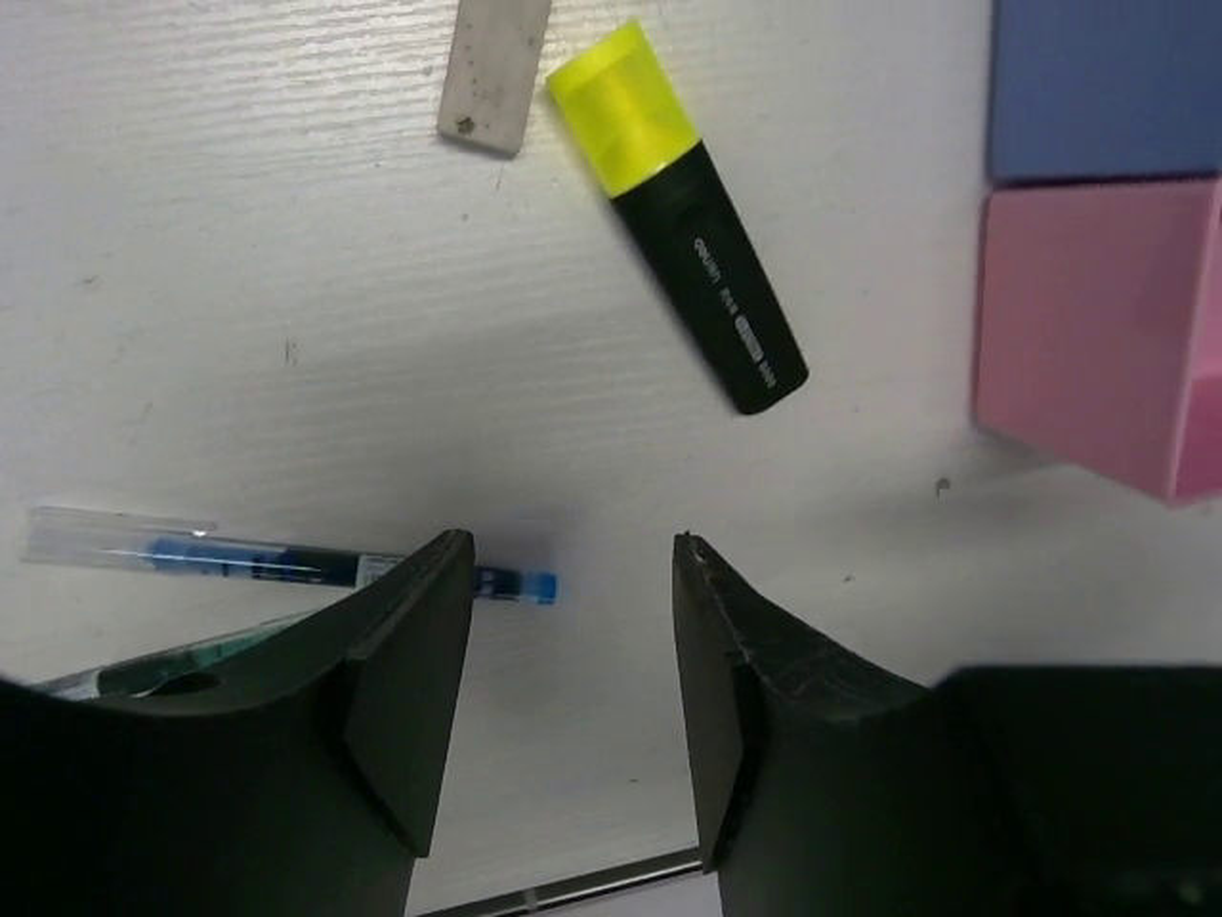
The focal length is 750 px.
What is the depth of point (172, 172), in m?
0.18
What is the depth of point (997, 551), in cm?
26.2
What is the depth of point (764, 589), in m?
0.25
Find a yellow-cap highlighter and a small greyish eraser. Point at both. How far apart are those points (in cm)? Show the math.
Yellow-cap highlighter: at (613, 94), depth ≈ 17.7 cm
Small greyish eraser: at (499, 33), depth ≈ 17.1 cm
Offset across the image ≈ 2.9 cm
Depth offset = 17.7 − 17.1 = 0.6 cm
Straight-line distance = √(offset across the image² + depth offset²) = √(2.9² + 0.6²) = 3.0 cm
